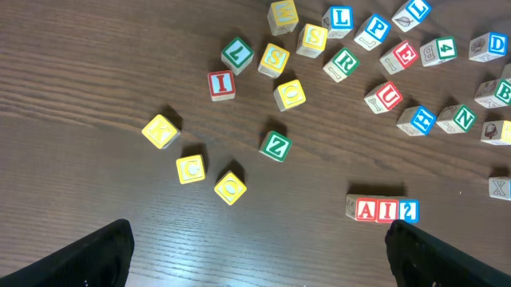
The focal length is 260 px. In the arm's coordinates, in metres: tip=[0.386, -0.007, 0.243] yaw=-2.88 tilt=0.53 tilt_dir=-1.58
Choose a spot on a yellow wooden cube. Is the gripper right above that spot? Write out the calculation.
Yellow wooden cube: at (229, 188)
Spot straight below the gripper: (228, 180)
Offset right in the image ≈ 0.002 m
Offset up in the image ≈ -0.010 m
Image right, in the arm's axes = (cos(yaw), sin(yaw)) = (cos(-2.88), sin(-2.88)) = (-0.966, -0.259)
Image up, in the arm's axes = (-sin(yaw), cos(yaw)) = (0.259, -0.966)
Move = offset right × image right + offset up × image up = 0.002 × (-0.966, -0.259) + (-0.010) × (0.259, -0.966) = (-0.005, 0.009) m
New position = tip + move = (0.386, -0.007) + (-0.005, 0.009) = (0.381, 0.002) m
Distance to move = √((-0.005)² + 0.009²) = 0.010 m
Lined up (within 0.02 m)? 0.010 < 0.02, so yes
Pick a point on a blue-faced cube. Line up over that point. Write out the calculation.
Blue-faced cube: at (417, 119)
Spot straight below the gripper: (228, 180)
Offset right in the image ≈ 0.254 m
Offset up in the image ≈ 0.081 m
Image right, in the arm's axes = (cos(yaw), sin(yaw)) = (cos(-2.88), sin(-2.88)) = (-0.966, -0.259)
Image up, in the arm's axes = (-sin(yaw), cos(yaw)) = (0.259, -0.966)
Move = offset right × image right + offset up × image up = 0.254 × (-0.966, -0.259) + 0.081 × (0.259, -0.966) = (-0.224, -0.144) m
New position = tip + move = (0.386, -0.007) + (-0.224, -0.144) = (0.162, -0.151) m
Distance to move = √((-0.224)² + (-0.144)²) = 0.266 m
Already lined up (within 0.02 m)? 0.266 ≥ 0.02, so no
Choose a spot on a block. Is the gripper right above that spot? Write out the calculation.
Block: at (160, 131)
Spot straight below the gripper: (228, 180)
Offset right in the image ≈ -0.080 m
Offset up in the image ≈ 0.057 m
Image right, in the arm's axes = (cos(yaw), sin(yaw)) = (cos(-2.88), sin(-2.88)) = (-0.966, -0.259)
Image up, in the arm's axes = (-sin(yaw), cos(yaw)) = (0.259, -0.966)
Move = offset right × image right + offset up × image up = -0.080 × (-0.966, -0.259) + 0.057 × (0.259, -0.966) = (0.092, -0.034) m
New position = tip + move = (0.386, -0.007) + (0.092, -0.034) = (0.478, -0.041) m
Distance to move = √(0.092² + (-0.034)²) = 0.098 m
Lined up (within 0.02 m)? 0.098 ≥ 0.02, so no
